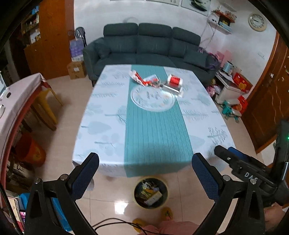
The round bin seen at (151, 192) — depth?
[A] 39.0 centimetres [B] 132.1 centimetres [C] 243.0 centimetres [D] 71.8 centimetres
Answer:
[D] 71.8 centimetres
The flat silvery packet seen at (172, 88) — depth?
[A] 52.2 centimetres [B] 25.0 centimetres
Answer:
[A] 52.2 centimetres
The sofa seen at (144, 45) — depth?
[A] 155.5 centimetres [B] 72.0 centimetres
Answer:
[A] 155.5 centimetres
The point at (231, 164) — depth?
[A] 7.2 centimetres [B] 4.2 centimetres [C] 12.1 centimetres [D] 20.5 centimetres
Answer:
[C] 12.1 centimetres
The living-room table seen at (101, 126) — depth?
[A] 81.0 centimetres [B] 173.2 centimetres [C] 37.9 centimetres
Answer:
[C] 37.9 centimetres
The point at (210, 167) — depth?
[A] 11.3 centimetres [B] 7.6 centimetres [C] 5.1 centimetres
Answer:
[B] 7.6 centimetres
